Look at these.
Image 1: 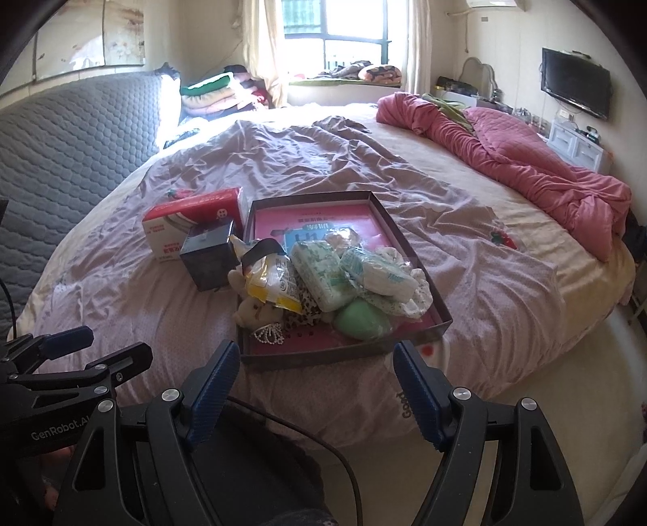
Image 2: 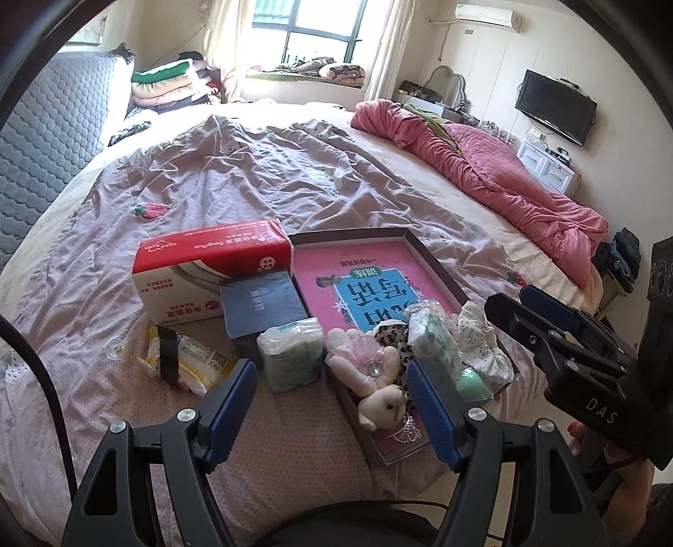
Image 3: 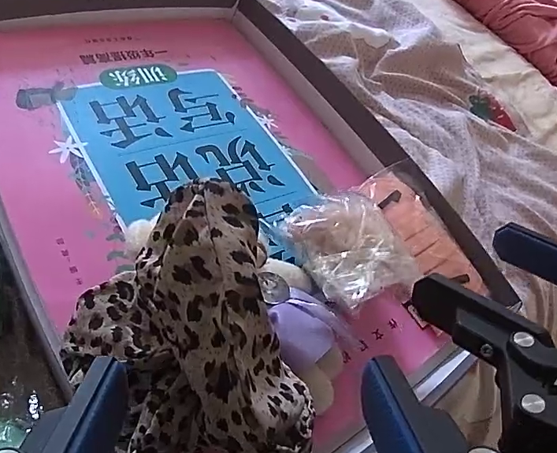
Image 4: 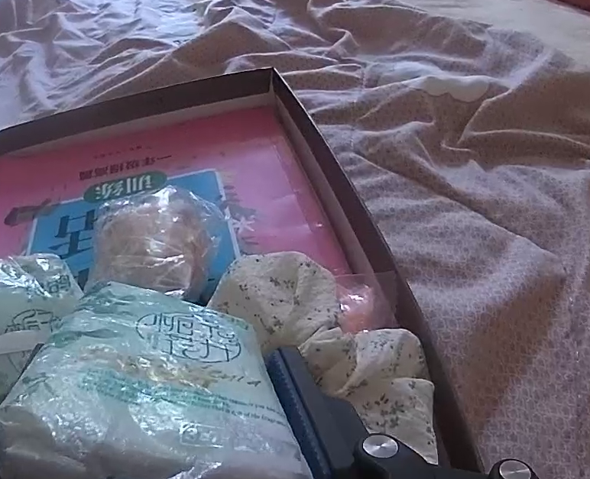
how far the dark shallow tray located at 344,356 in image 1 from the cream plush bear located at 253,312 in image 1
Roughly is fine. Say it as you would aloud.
four inches

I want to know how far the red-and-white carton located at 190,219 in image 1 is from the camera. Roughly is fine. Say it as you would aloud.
thirteen inches

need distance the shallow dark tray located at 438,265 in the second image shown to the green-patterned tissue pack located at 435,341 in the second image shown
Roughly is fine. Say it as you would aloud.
eight inches

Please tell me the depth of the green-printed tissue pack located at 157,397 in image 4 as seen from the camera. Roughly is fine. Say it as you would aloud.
three inches

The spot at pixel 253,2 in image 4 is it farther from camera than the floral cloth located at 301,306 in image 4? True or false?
true

